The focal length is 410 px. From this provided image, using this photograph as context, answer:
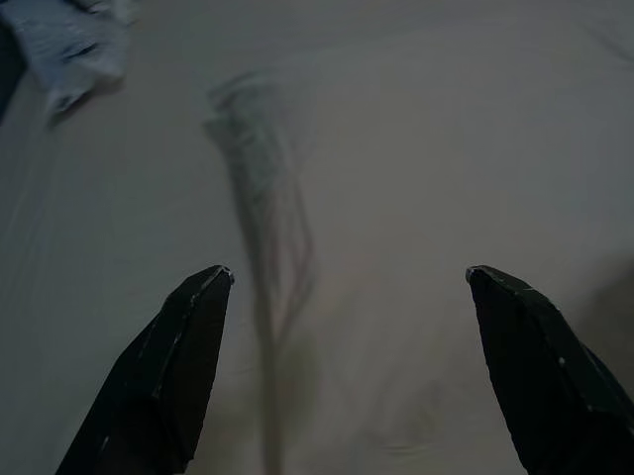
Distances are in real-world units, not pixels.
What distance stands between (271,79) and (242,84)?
0.040 metres

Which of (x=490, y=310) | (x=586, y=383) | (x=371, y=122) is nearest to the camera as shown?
(x=586, y=383)

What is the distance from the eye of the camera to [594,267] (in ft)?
0.808

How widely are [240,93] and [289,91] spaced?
6.7 centimetres

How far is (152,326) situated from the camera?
7.9 cm

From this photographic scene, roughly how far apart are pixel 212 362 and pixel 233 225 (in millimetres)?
346

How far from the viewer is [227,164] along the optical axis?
0.475m

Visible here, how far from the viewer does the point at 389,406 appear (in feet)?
0.819

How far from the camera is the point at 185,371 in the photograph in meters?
0.077

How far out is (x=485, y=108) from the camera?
1.004 ft

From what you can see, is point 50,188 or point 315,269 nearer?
point 315,269

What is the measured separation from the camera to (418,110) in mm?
311

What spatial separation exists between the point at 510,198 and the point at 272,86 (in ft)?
0.719

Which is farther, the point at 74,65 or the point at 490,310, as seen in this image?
the point at 74,65

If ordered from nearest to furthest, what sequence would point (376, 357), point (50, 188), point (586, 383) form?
point (586, 383) < point (376, 357) < point (50, 188)

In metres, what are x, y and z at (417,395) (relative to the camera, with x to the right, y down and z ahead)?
(0.060, 0.098, 0.250)

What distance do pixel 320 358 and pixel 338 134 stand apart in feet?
0.536

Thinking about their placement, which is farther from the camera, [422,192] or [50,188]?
[50,188]

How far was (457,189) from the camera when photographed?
0.273 metres

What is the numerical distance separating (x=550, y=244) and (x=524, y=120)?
10.3cm

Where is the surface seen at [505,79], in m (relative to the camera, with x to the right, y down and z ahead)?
(0.147, -0.125, 0.321)

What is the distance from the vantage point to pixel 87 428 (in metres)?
0.061

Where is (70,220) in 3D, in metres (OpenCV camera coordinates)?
(-0.287, -0.019, 0.464)
